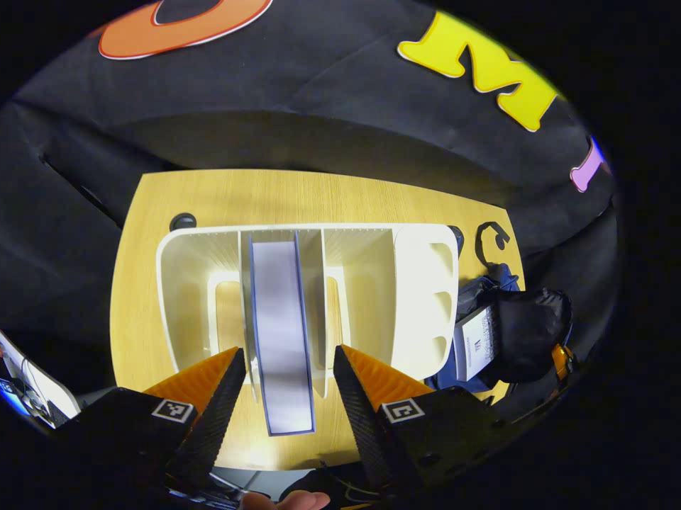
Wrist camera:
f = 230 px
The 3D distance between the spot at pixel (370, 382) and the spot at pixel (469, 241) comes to 59.7 centimeters.
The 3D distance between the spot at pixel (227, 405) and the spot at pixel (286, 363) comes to 5.4 centimeters.
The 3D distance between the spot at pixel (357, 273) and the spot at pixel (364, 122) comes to 29.3 centimeters.
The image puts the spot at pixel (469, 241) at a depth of 56.4 centimeters.
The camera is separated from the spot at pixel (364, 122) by 32.4 centimeters.
